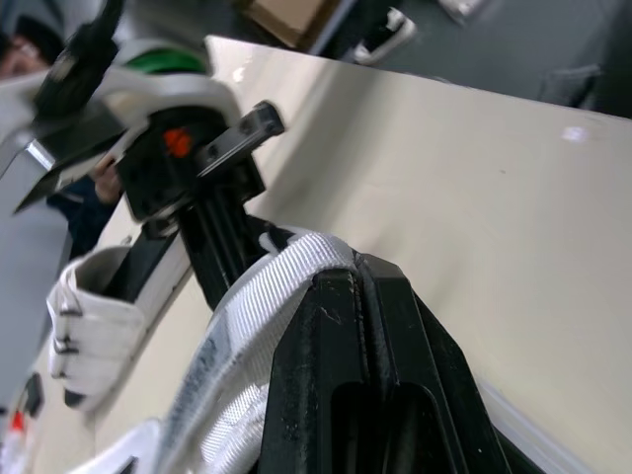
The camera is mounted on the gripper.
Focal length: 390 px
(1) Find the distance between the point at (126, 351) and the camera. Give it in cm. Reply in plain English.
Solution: Relative to the camera, the point at (126, 351) sits at a depth of 39.2 cm.
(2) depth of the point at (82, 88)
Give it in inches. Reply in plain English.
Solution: Seen from the camera, the point at (82, 88) lies at a depth of 4.9 in.
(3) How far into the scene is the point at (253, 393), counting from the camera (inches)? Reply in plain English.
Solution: In camera coordinates, the point at (253, 393) has a depth of 3.7 in.
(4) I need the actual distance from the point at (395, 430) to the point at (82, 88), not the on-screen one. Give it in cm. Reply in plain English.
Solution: Taking depth into account, the point at (395, 430) and the point at (82, 88) are 13.5 cm apart.
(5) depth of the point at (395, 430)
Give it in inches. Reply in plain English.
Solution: The point at (395, 430) appears at a camera distance of 2.4 in.
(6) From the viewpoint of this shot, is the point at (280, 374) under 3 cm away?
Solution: No
